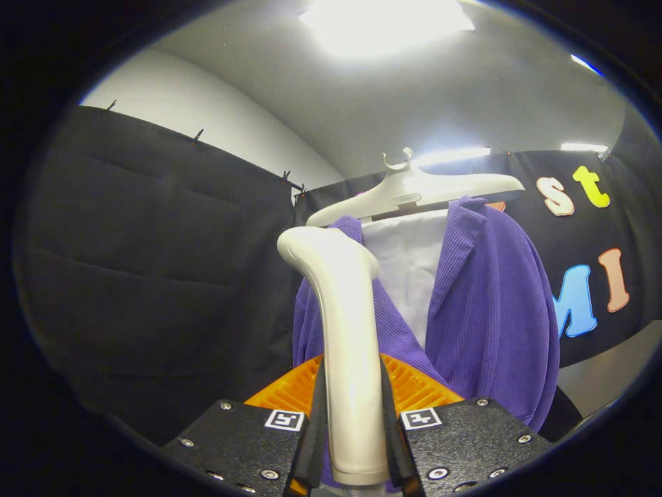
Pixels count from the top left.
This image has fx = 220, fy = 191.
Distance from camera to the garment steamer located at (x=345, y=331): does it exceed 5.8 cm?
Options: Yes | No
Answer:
Yes
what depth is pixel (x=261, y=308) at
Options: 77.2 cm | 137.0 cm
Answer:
77.2 cm
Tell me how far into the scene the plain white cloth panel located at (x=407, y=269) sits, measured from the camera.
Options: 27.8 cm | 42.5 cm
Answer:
27.8 cm
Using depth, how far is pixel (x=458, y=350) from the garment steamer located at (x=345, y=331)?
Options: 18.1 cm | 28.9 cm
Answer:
18.1 cm
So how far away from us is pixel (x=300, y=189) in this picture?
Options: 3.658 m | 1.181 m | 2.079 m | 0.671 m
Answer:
1.181 m
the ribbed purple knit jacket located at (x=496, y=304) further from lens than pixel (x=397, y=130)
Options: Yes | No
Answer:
No
